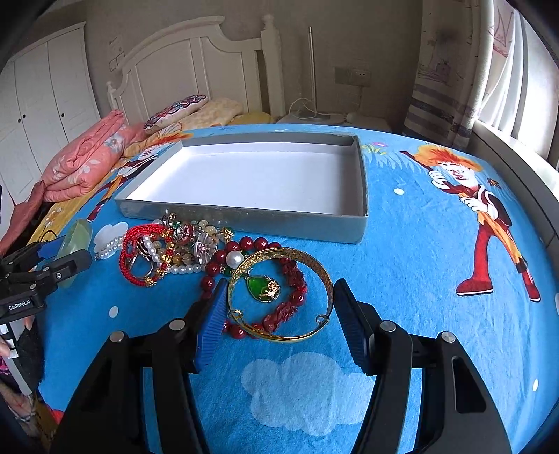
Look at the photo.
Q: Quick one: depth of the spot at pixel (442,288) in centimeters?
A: Looking through the camera, the spot at pixel (442,288) is about 13.4 cm away.
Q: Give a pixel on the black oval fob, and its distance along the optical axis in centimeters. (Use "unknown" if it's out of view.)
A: unknown
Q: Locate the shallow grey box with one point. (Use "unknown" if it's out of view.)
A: (244,224)
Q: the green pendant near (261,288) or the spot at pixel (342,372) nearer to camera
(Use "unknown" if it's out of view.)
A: Of the green pendant near (261,288) and the spot at pixel (342,372), the camera is closer to the spot at pixel (342,372).
